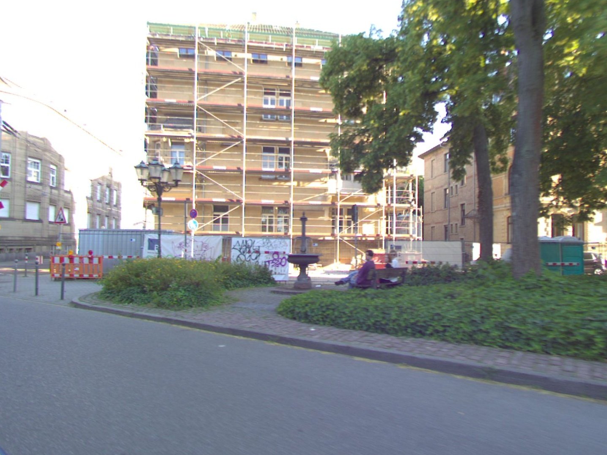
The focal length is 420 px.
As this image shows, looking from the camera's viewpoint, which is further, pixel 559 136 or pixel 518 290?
pixel 559 136

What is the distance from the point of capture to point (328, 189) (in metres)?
29.4

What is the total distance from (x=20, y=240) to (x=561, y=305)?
46.7m

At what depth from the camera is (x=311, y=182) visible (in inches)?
1143

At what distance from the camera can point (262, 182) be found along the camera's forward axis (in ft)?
93.9

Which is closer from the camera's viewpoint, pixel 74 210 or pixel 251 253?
pixel 251 253

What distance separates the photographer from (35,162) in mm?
43410

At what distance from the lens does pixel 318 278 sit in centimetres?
2486

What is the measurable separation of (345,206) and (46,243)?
33.8 metres

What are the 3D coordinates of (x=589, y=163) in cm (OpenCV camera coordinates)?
(1015, -223, 1468)

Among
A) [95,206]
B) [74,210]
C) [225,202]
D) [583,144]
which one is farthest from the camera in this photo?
[95,206]

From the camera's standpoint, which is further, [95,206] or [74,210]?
[95,206]

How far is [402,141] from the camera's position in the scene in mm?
12373

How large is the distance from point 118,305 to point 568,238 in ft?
104

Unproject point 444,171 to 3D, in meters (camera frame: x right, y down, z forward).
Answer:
(16.00, -6.14, 47.38)

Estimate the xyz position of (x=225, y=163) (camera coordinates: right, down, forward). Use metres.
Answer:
(-5.18, -4.16, 28.44)

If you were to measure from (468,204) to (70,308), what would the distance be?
38204mm

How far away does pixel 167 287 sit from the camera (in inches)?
415

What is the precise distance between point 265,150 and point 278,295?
20.4 m

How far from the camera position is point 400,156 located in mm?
12443

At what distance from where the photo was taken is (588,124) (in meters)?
13.6

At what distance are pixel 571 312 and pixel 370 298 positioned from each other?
3.39 meters

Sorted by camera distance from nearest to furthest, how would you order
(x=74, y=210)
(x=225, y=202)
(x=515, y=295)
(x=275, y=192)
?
1. (x=515, y=295)
2. (x=225, y=202)
3. (x=275, y=192)
4. (x=74, y=210)
